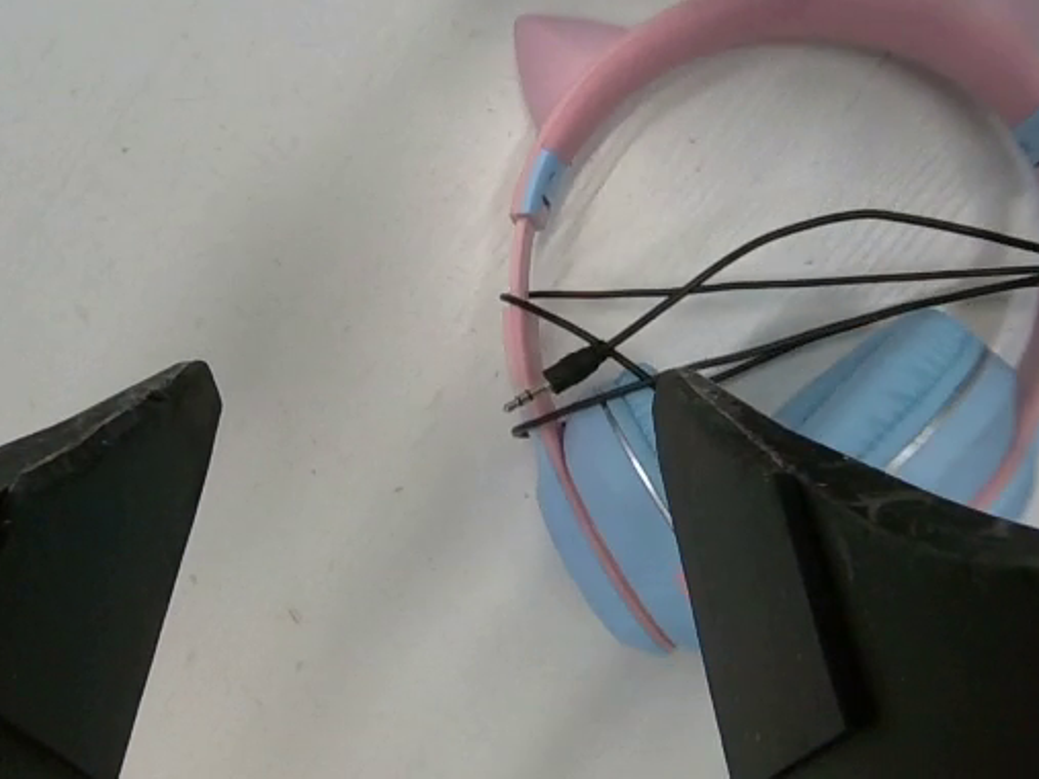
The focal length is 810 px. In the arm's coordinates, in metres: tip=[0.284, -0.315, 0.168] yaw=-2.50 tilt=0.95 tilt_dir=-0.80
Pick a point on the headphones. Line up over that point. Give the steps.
Headphones: pixel (923, 404)
Going straight down, the gripper lands at: (522, 363)
Gap right in the image ≈ 0.112 m
Gap up in the image ≈ -0.009 m
Image right, in the arm's axes = (cos(yaw), sin(yaw)) = (cos(-2.50), sin(-2.50)) = (-0.801, -0.598)
Image up, in the arm's axes = (-sin(yaw), cos(yaw)) = (0.598, -0.801)
Move = gap right × image right + gap up × image up = 0.112 × (-0.801, -0.598) + (-0.009) × (0.598, -0.801) = (-0.095, -0.060) m
New position = tip + move = (0.284, -0.315) + (-0.095, -0.060) = (0.189, -0.375) m
Length of the move = √((-0.095)² + (-0.060)²) = 0.112 m
Lined up to begin with (within 0.02 m)? 0.112 ≥ 0.02, so no
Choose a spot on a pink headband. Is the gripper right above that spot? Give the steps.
Pink headband: pixel (960, 25)
Going straight down, the gripper lands at: (522, 363)
Gap right in the image ≈ 0.142 m
Gap up in the image ≈ 0.107 m
Image right, in the arm's axes = (cos(yaw), sin(yaw)) = (cos(-2.50), sin(-2.50)) = (-0.801, -0.598)
Image up, in the arm's axes = (-sin(yaw), cos(yaw)) = (0.598, -0.801)
Move = gap right × image right + gap up × image up = 0.142 × (-0.801, -0.598) + 0.107 × (0.598, -0.801) = (-0.050, -0.171) m
New position = tip + move = (0.284, -0.315) + (-0.050, -0.171) = (0.234, -0.486) m
Length of the move = √((-0.050)² + (-0.171)²) = 0.178 m
Lined up (within 0.02 m)? 0.178 ≥ 0.02, so no
